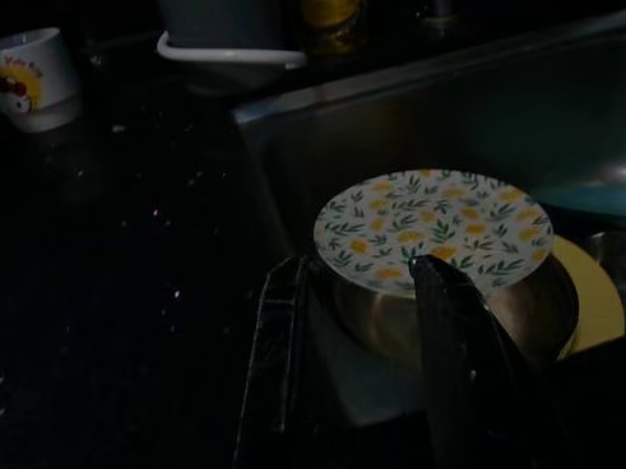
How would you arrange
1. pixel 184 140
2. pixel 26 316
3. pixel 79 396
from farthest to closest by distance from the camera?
pixel 184 140 → pixel 26 316 → pixel 79 396

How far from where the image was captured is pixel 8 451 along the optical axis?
203 mm

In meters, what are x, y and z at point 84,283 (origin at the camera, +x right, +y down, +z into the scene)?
(-0.126, 0.027, 0.291)

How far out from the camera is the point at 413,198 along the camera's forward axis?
18.77 inches

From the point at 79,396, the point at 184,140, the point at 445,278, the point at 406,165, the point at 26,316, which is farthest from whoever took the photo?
the point at 406,165

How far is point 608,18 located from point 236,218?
0.49 m

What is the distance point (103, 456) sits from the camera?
7.64 inches

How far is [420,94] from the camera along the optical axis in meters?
0.54

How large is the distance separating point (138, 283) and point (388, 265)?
7.48 inches

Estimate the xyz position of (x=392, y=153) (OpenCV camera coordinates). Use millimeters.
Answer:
(83, -86, 545)

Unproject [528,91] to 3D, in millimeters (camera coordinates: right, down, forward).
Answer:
(238, -159, 562)

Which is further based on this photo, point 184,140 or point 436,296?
point 184,140

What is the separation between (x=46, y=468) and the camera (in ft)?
0.64

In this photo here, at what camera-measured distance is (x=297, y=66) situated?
0.49 metres

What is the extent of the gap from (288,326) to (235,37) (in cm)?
45.0

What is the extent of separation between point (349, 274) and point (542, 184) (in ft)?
1.16

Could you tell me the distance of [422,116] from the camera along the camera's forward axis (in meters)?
0.55

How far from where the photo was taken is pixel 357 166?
534 millimetres

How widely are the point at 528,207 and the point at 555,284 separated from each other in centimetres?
8.1

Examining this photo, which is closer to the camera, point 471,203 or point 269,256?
point 269,256

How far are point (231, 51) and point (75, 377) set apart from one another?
1.080 feet

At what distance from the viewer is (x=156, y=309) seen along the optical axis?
26.3cm
